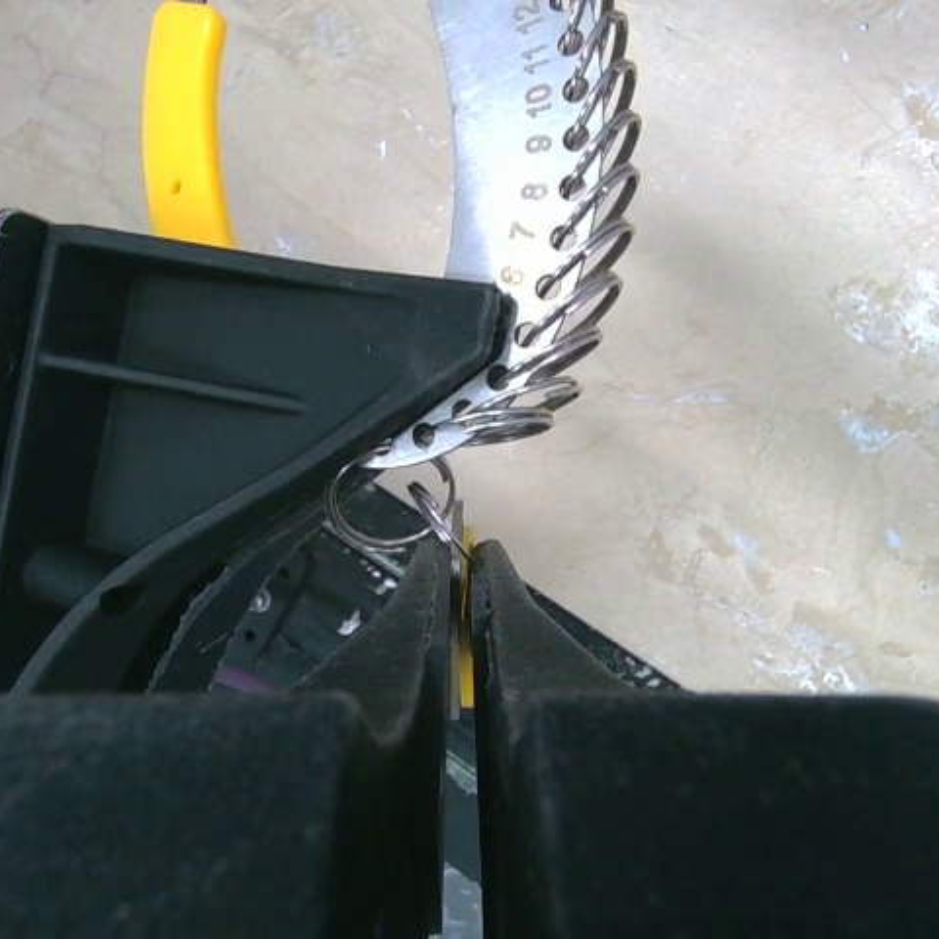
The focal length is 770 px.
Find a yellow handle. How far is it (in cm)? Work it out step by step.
Pixel: (190, 30)
Opposite edges: (143, 125), (218, 122)
Span in the image = sqrt((218 - 143)**2 + (125 - 122)**2) = 75 px
True span ~ 1.5 cm
Depth = focal length * true span / span in the image = 770 * 1.5 / 75 = 15.4 cm
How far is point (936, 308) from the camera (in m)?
0.321
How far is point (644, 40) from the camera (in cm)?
34.0
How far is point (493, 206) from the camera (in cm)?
12.4
